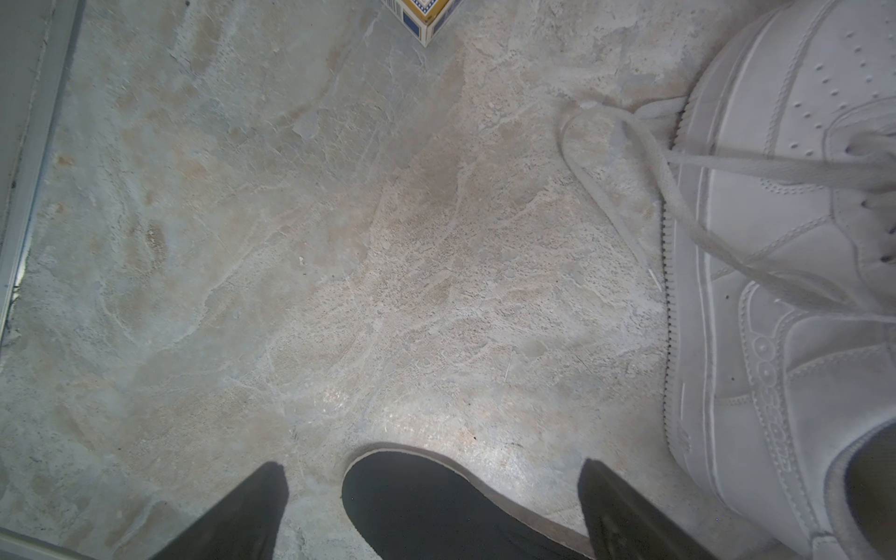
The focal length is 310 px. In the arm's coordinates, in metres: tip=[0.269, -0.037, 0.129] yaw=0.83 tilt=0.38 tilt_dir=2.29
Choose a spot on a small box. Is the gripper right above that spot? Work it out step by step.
Small box: at (426, 19)
Where the gripper would land: (427, 356)
Offset right in the image ≈ 0.000 m
Offset up in the image ≈ 0.187 m
Image right, in the arm's axes = (cos(yaw), sin(yaw)) = (cos(0.83), sin(0.83)) = (0.675, 0.738)
Image up, in the arm's axes = (-sin(yaw), cos(yaw)) = (-0.738, 0.675)
Move = offset right × image right + offset up × image up = 0.000 × (0.675, 0.738) + 0.187 × (-0.738, 0.675) = (-0.138, 0.126) m
New position = tip + move = (0.269, -0.037) + (-0.138, 0.126) = (0.131, 0.089) m
Length of the move = √((-0.138)² + 0.126²) = 0.187 m
Lined up (within 0.02 m)? 0.187 ≥ 0.02, so no
